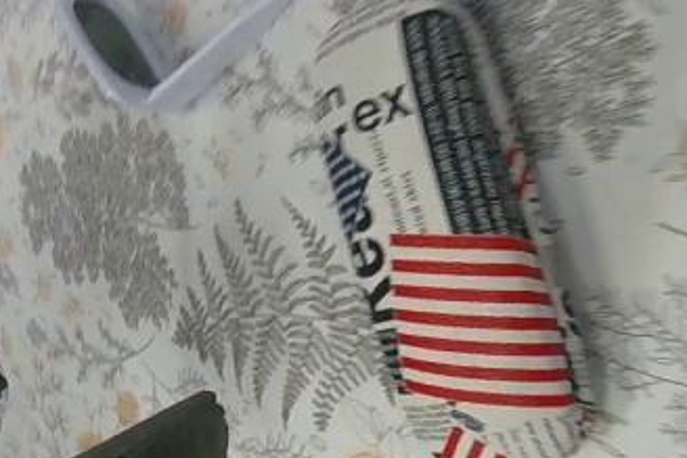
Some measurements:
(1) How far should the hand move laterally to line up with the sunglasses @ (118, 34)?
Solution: left 14.5 cm
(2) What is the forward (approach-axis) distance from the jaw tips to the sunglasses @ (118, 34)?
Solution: 23.3 cm
